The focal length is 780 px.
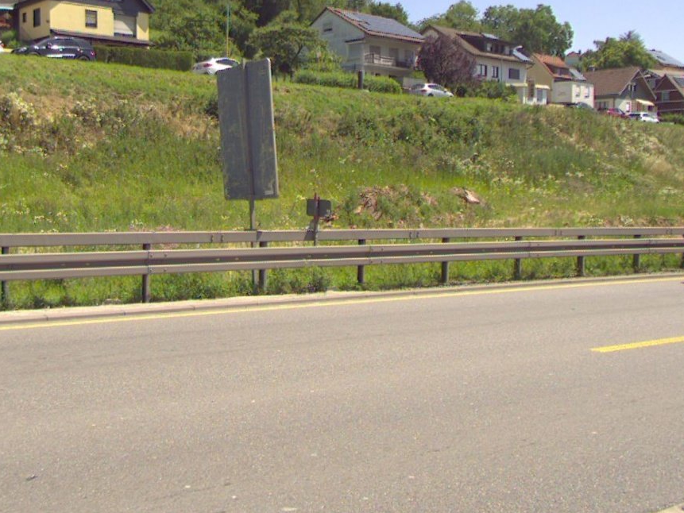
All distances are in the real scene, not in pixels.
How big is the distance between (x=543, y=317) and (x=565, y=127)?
153 feet

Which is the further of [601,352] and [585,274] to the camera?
[585,274]

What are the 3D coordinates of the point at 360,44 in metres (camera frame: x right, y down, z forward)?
(1.66, -20.56, 79.44)

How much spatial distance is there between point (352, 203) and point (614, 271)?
10527 mm

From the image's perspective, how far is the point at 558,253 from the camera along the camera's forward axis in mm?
16934

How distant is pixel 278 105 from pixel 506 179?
39.6ft

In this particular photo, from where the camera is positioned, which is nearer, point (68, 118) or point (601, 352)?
point (601, 352)

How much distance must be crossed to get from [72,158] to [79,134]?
3408 millimetres

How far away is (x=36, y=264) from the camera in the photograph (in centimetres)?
910

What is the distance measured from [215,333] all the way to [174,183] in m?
20.7

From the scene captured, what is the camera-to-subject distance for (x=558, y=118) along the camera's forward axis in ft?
179

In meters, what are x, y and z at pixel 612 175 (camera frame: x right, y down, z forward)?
(15.09, -4.65, 48.97)

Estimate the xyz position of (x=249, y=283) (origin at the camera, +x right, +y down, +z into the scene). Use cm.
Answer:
(-138, 40, 1165)

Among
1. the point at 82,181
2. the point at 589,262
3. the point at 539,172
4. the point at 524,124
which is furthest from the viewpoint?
the point at 524,124

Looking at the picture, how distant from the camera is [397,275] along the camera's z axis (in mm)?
13679

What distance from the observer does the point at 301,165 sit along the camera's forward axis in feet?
112

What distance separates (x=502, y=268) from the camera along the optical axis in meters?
15.7

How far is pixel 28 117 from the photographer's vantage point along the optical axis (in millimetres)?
27282

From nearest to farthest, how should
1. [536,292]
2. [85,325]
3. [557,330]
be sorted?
1. [85,325]
2. [557,330]
3. [536,292]

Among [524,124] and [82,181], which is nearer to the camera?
[82,181]

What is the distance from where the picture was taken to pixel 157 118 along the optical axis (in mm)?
31822

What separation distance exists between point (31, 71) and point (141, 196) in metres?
9.90

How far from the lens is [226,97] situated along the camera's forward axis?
474 inches
